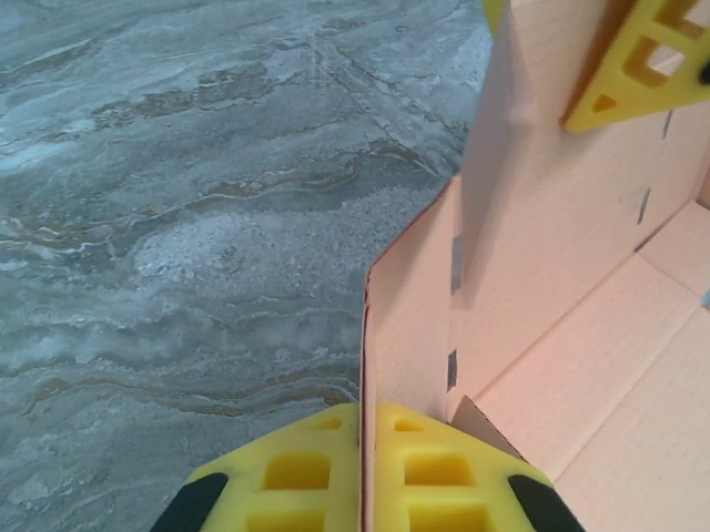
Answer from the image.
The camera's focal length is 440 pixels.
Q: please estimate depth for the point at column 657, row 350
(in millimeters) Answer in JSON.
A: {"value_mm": 190}
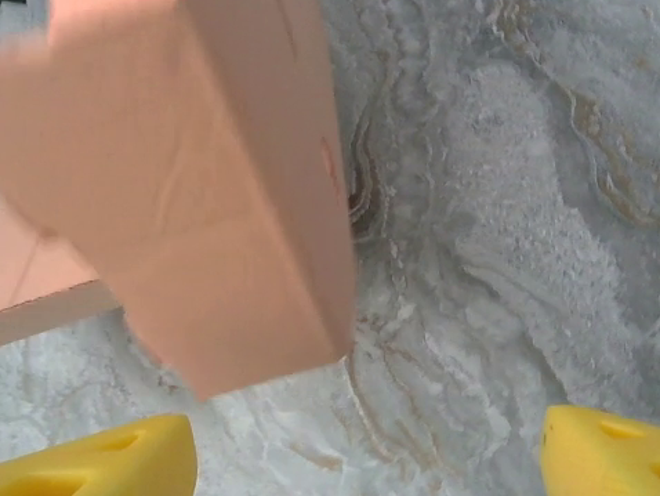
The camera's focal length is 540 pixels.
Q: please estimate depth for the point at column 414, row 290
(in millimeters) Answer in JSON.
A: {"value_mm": 244}
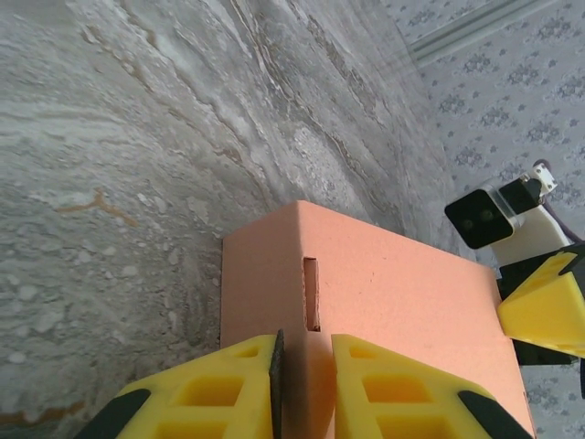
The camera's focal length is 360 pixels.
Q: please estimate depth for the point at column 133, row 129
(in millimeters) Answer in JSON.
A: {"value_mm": 113}
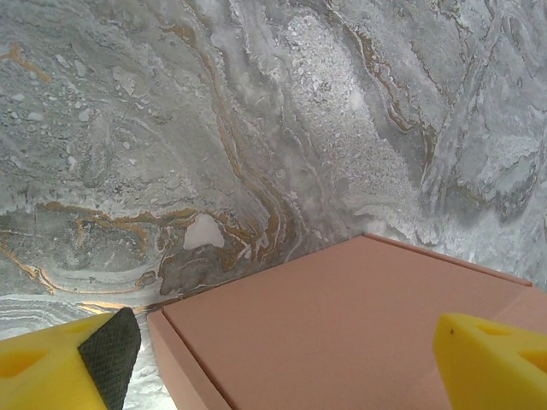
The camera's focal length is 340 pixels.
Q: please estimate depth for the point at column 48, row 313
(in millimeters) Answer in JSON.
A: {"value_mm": 131}
